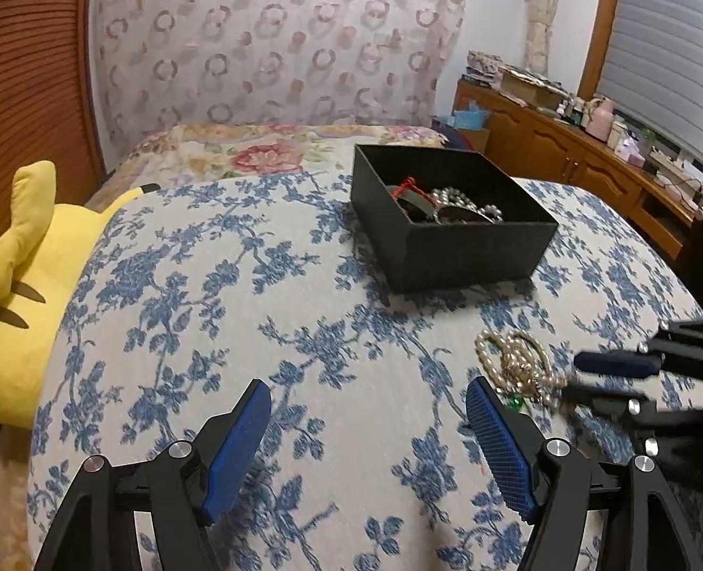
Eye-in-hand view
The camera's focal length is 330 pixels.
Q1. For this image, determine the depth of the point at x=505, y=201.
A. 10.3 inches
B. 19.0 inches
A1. A

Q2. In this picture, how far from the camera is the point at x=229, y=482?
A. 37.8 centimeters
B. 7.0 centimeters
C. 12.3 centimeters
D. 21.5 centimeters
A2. B

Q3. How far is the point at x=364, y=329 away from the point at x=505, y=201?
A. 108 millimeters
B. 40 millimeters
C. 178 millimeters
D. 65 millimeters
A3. C

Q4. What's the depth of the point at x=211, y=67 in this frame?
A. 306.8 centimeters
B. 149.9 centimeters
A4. B

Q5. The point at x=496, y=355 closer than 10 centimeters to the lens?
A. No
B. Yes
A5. A

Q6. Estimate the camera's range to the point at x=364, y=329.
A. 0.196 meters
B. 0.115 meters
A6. A

